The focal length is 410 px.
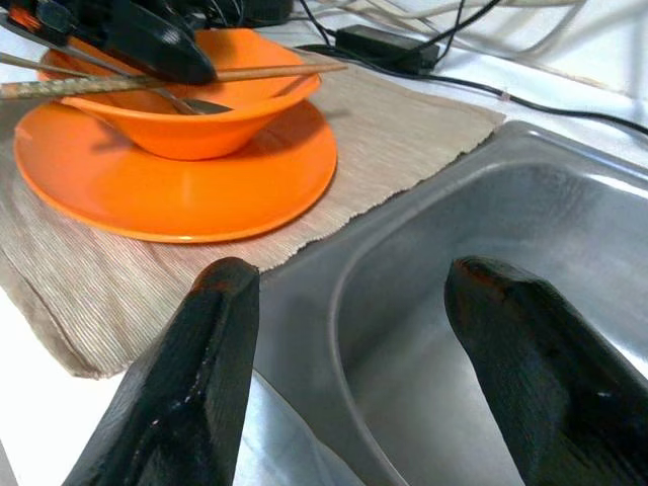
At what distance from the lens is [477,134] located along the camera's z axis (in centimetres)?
36.8

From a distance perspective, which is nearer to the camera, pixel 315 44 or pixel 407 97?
pixel 407 97

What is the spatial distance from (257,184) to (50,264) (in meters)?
0.125

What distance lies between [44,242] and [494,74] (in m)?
0.478

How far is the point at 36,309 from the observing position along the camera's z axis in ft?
0.583

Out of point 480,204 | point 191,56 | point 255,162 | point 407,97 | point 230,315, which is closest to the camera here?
point 230,315

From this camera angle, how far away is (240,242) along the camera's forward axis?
0.226 metres

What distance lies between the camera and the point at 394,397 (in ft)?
1.165

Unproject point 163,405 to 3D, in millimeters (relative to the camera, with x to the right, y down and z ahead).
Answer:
(-22, 23, 57)

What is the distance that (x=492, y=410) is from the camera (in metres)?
0.084

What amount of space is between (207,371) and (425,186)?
26.9 cm

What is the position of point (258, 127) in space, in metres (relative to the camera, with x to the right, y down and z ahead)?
(-0.042, -0.075, 0.266)

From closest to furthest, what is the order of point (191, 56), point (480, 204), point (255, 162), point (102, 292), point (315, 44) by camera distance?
point (102, 292) → point (191, 56) → point (255, 162) → point (480, 204) → point (315, 44)

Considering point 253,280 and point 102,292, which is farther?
point 102,292

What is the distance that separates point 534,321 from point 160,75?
23.6cm

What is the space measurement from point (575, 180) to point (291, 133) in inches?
10.14

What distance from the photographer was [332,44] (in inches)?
21.95

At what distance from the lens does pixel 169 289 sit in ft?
0.629

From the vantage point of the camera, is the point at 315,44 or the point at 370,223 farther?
the point at 315,44

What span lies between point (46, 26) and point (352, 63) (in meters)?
0.381

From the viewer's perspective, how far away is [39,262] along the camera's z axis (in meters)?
0.199

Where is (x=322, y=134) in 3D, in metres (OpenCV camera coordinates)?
(0.000, -0.084, 0.319)

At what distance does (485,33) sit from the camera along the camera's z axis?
47.1 cm
